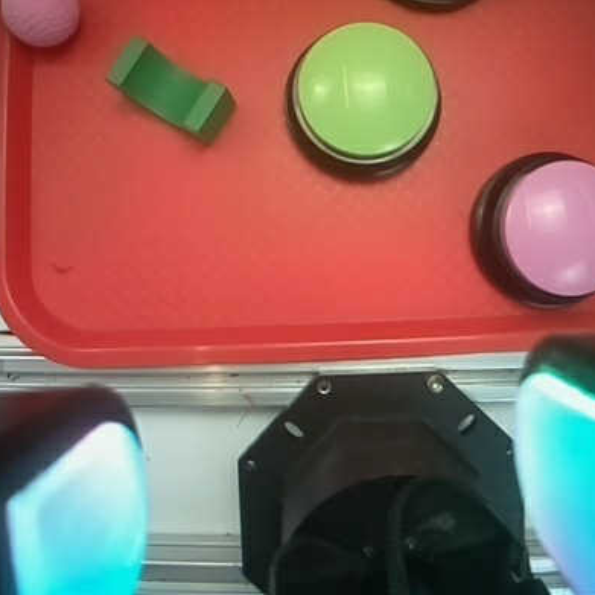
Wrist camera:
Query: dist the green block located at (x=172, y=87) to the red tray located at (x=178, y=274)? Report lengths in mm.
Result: Around 105 millimeters, point to point.
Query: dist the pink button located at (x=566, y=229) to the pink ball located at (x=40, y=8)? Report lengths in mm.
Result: Around 299 millimeters, point to point.
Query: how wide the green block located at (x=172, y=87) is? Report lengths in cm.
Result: My estimate is 3 centimeters.
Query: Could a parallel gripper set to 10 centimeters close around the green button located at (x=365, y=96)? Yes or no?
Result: Yes.
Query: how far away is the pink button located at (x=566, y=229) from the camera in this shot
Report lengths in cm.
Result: Maybe 25 centimeters.
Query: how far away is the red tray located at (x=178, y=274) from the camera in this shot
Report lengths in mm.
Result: 286 millimeters.
